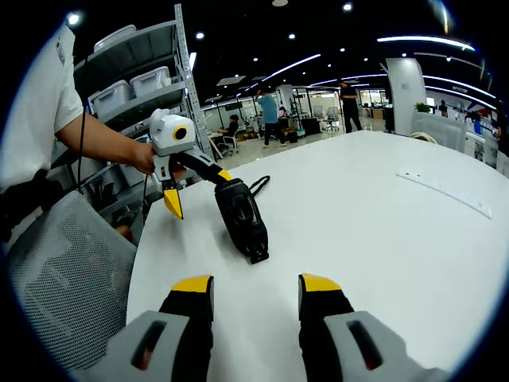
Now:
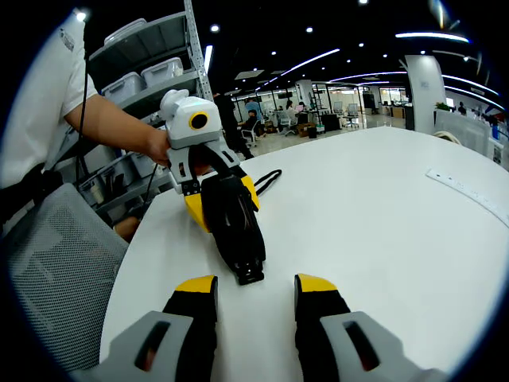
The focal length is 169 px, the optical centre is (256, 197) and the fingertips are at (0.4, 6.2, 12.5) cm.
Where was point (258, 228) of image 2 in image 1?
[262, 223]
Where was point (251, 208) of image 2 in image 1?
[256, 207]
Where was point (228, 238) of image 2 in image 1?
[241, 232]
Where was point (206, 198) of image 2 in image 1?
[220, 198]
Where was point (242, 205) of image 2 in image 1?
[251, 203]
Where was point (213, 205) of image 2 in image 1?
[227, 206]
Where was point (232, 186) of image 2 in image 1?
[242, 191]
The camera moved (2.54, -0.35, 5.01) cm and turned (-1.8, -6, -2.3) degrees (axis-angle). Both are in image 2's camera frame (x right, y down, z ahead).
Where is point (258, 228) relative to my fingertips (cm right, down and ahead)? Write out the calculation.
Same point in image 1: (262, 223)
Lens distortion: small
Corrected for the turn = (262, 223) rotated by (1.8, 6, 2.3) degrees = (279, 218)
Disparity in x = 279 - 258 = 21 px
Pixels from centre = 279 - 256 = 23 px
Depth = (focal length * move right - pixels from centre * move ahead) / disparity = (169 * 2.54 - 23 * 5.01) / 21 = (429.26 - 115.23) / 21 = 314.03 / 21 = 15.0 cm
Right of the camera = (x - centre x) * depth / focal length = (258 - 256) * 15.0 / 169 = 0.2 cm
Down from the camera = (y - centre y) * depth / focal length = (228 - 197) * 15.0 / 169 = 2.8 cm
Offset = (right, down, depth) - fingertips = (0.2, 2.8, 15.0) - (0.4, 6.2, 12.5) = (-0.2, -3.4, 2.5) cm
Between the fingers? no
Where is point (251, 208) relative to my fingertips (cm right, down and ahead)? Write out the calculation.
Same point in image 1: (256, 207)
Lens distortion: small
Corrected for the turn = (256, 207) rotated by (1.8, 6, 2.3) degrees = (273, 202)
Disparity in x = 273 - 251 = 22 px
Pixels from centre = 273 - 256 = 17 px
Depth = (focal length * move right - pixels from centre * move ahead) / disparity = (169 * 2.54 - 17 * 5.01) / 22 = (429.26 - 85.17) / 22 = 344.09 / 22 = 15.6 cm
Right of the camera = (x - centre x) * depth / focal length = (251 - 256) * 15.6 / 169 = -0.5 cm
Down from the camera = (y - centre y) * depth / focal length = (208 - 197) * 15.6 / 169 = 1.0 cm
Offset = (right, down, depth) - fingertips = (-0.5, 1.0, 15.6) - (0.4, 6.2, 12.5) = (-0.9, -5.2, 3.1) cm
Between the fingers? no
